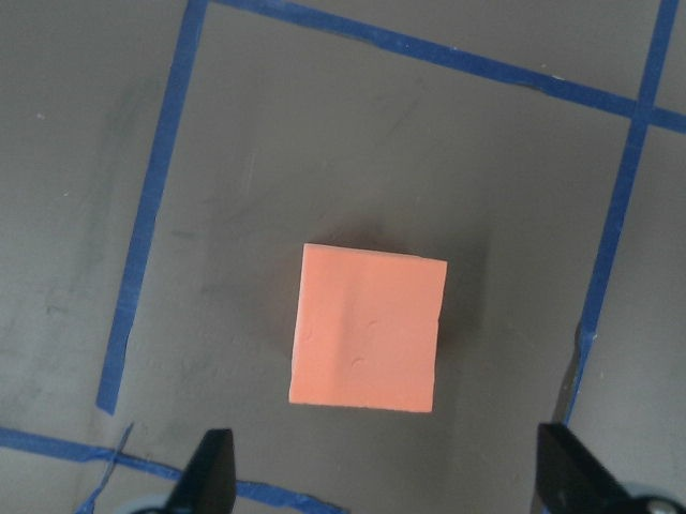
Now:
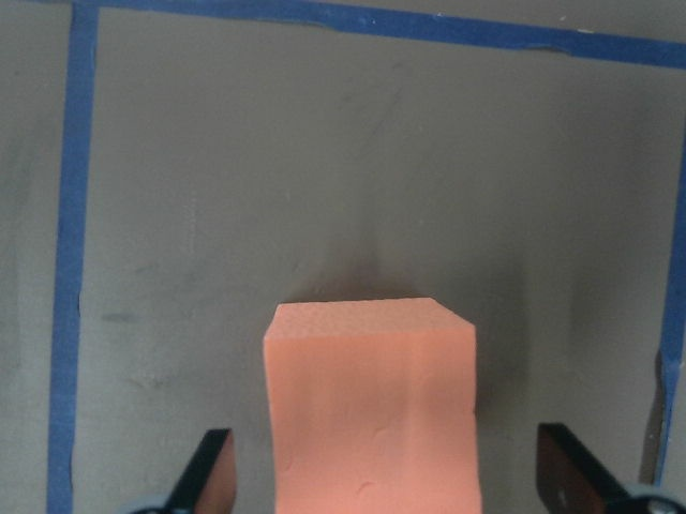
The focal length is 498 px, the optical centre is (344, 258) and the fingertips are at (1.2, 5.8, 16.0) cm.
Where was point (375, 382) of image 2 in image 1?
[374, 289]
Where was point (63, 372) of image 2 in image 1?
[134, 269]
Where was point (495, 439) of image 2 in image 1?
[449, 371]
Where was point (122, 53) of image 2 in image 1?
[219, 37]
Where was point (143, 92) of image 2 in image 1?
[229, 69]
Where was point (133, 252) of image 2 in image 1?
[202, 187]
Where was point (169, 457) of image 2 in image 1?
[203, 347]
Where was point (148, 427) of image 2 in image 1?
[191, 322]
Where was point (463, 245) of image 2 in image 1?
[446, 221]
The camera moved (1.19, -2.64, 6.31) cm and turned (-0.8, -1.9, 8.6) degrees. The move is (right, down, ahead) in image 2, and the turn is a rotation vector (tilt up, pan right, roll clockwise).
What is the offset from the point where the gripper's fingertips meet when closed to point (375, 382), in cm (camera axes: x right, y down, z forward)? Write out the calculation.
In image 1: (374, 289)
Lens distortion: small
Without the rotation = (374, 289) rotated by (0.8, 1.9, -8.6) degrees = (394, 276)
Shift in y = 276 - 382 = -106 px
Pixels from centre = 276 - 258 = 18 px
Depth = (focal length × move down - pixels from centre × move ahead) / shift = (498 × (-2.64) - 18 × 6.31) / (-106) = (-1314.72 - 113.58) / (-106) = -1428.3 / (-106) = 13.5 cm
Right of the camera = (x - centre x) × depth / focal length = (375 - 344) × 13.5 / 498 = 0.8 cm
Down from the camera = (y - centre y) × depth / focal length = (382 - 258) × 13.5 / 498 = 3.4 cm
Offset = (right, down, depth) - fingertips = (0.8, 3.4, 13.5) - (1.2, 5.8, 16.0) = (-0.4, -2.4, -2.5) cm
Is that point where the fingertips would close? no
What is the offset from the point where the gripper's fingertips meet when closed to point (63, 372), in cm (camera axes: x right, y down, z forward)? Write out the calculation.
In image 1: (134, 269)
Lens distortion: small
Without the rotation = (134, 269) rotated by (0.8, 1.9, -8.6) degrees = (157, 292)
Shift in x = 157 - 63 = 94 px
Pixels from centre = 157 - 344 = -187 px
Depth = (focal length × move right - pixels from centre × move ahead) / shift = (498 × 1.19 - (-187) × 6.31) / 94 = (592.62 - (-1179.97)) / 94 = 1772.59 / 94 = 18.9 cm
Right of the camera = (x - centre x) × depth / focal length = (63 - 344) × 18.9 / 498 = -10.7 cm
Down from the camera = (y - centre y) × depth / focal length = (372 - 258) × 18.9 / 498 = 4.3 cm
Offset = (right, down, depth) - fingertips = (-10.7, 4.3, 18.9) - (1.2, 5.8, 16.0) = (-11.9, -1.5, 2.9) cm
Is that point where the fingertips would close? no
